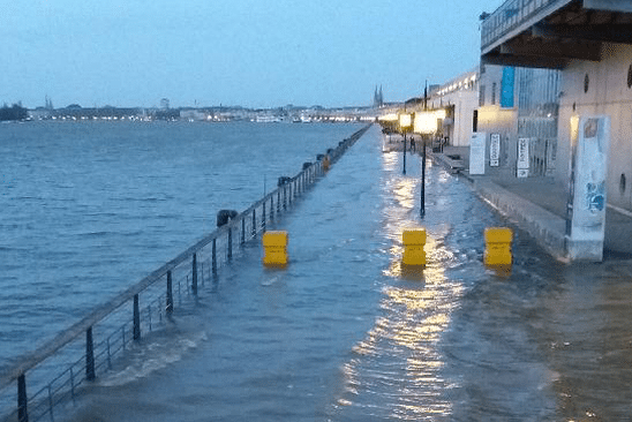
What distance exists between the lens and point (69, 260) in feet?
72.7

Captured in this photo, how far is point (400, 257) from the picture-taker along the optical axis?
16.0 meters

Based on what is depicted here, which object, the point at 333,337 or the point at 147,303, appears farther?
the point at 147,303

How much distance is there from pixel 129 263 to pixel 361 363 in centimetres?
1336

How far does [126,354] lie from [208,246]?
10.3 meters

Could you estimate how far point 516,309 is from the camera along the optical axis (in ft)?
37.8

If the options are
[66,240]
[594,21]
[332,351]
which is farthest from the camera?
[66,240]

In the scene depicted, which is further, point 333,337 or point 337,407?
point 333,337

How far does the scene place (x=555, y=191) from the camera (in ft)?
84.5

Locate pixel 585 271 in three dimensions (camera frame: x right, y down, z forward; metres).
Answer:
(4.70, 1.06, 14.08)

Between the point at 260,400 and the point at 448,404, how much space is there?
1.85 metres

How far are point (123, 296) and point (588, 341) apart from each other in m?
5.64

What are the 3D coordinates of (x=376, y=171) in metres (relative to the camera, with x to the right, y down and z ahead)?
(3.35, -2.20, 44.39)

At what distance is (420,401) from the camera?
7921 mm

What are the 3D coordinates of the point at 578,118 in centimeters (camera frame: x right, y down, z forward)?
(475, -168, 1460)

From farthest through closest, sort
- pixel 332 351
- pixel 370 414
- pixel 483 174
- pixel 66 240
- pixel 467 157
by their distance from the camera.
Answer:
pixel 467 157 > pixel 483 174 > pixel 66 240 > pixel 332 351 > pixel 370 414

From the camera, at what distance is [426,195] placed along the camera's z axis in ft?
96.6

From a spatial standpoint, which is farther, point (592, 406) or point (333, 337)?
point (333, 337)

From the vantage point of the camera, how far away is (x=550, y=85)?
1266 inches

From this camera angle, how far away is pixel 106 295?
1713 centimetres

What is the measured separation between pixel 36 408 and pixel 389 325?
4.69 m

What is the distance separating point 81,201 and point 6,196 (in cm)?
631

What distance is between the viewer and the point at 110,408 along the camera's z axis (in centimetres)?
775
